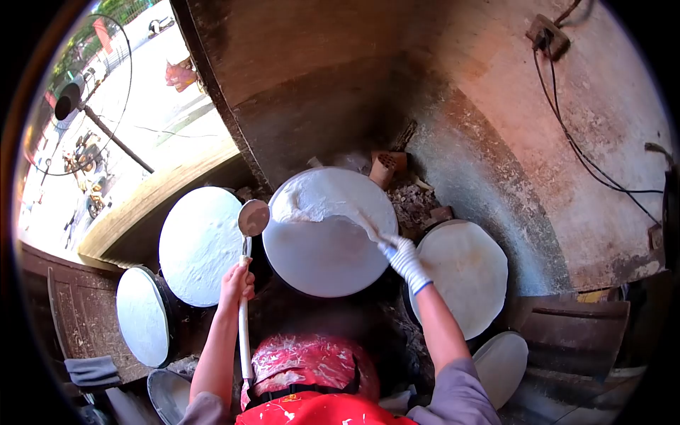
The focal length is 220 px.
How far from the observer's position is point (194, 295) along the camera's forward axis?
506 millimetres

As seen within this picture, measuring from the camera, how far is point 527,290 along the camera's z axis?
2.097 ft

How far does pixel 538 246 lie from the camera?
0.539 meters

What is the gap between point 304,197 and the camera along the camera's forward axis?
59.9cm

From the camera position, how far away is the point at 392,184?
1.058 meters

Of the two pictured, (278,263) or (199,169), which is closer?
(278,263)

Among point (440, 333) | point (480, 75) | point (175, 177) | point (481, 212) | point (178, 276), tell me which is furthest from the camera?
point (175, 177)

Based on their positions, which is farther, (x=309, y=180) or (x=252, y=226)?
(x=309, y=180)

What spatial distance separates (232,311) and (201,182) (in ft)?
3.300

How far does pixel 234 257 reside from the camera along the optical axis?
1.800 feet

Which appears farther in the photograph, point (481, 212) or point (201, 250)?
point (481, 212)

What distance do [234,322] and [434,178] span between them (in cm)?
95.6

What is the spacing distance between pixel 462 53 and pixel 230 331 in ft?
3.071

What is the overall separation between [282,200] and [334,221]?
15.7 centimetres

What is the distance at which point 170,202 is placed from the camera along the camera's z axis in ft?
3.135

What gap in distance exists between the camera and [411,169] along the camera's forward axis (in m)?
1.051

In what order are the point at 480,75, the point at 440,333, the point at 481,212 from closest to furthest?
the point at 440,333 → the point at 480,75 → the point at 481,212

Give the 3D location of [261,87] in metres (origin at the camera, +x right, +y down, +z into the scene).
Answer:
(-0.260, -0.392, 0.519)

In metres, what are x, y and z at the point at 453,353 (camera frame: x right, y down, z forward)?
(0.196, 0.250, 0.316)

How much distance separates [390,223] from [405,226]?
0.328 m

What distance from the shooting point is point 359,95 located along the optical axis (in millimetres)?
795

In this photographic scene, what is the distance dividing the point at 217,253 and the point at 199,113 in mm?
2907

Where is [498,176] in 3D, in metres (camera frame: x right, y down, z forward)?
(0.512, -0.148, 0.602)
